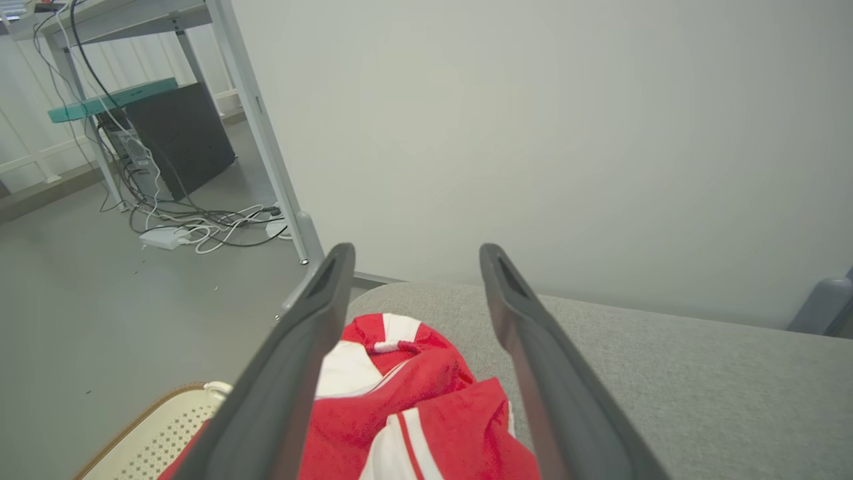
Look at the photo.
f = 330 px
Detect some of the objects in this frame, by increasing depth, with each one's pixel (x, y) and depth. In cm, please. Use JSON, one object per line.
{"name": "red and white cloth", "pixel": [395, 399], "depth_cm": 18.3}
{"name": "beige plastic basket", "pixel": [148, 445], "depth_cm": 45.3}
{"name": "teal box", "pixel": [90, 107], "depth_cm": 111.7}
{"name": "white power strip", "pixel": [274, 228], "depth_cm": 115.7}
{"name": "white power strip", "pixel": [165, 238], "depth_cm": 117.4}
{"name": "black computer tower", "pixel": [183, 132], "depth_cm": 147.1}

